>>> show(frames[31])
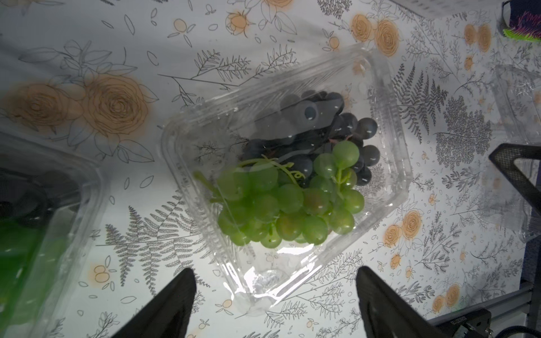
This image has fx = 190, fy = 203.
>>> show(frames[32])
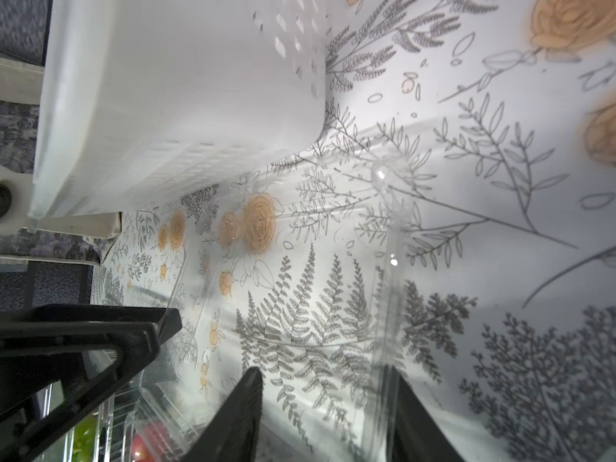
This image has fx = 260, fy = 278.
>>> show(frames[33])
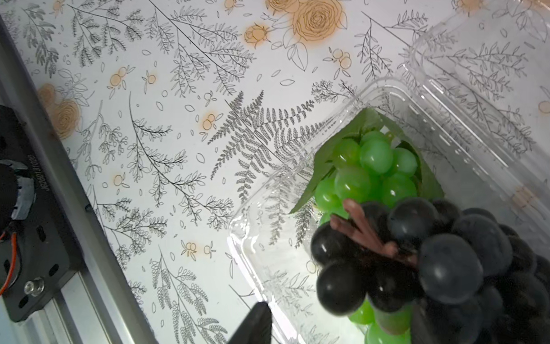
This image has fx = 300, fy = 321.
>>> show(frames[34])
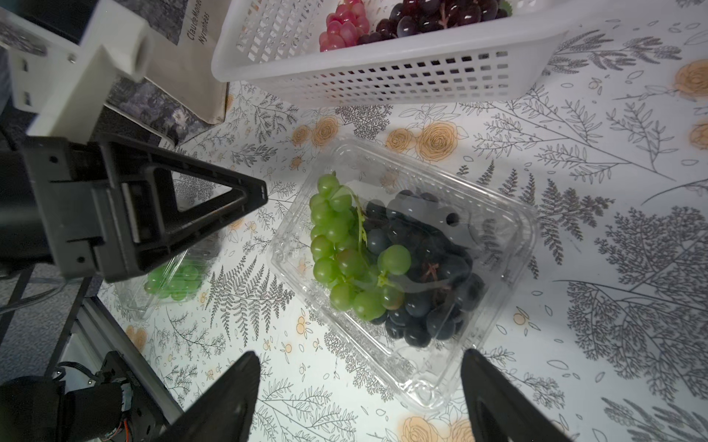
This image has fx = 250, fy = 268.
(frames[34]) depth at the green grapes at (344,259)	18.9 centimeters
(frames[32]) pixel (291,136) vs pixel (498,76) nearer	pixel (498,76)
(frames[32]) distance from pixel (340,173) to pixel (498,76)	7.3 centimeters
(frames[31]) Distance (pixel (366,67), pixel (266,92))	13.1 centimeters
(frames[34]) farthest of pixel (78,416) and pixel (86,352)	pixel (86,352)
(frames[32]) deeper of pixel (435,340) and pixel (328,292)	pixel (328,292)
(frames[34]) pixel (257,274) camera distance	31.3 centimeters
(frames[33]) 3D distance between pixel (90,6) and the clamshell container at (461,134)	39.0 centimeters
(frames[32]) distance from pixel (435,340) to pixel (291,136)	10.5 centimeters
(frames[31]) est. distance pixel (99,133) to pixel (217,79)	9.8 centimeters
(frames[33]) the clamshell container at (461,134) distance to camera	18.2 centimeters
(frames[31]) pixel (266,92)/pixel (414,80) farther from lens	pixel (414,80)
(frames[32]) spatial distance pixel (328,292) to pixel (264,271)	5.6 centimeters
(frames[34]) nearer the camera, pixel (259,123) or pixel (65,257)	pixel (65,257)
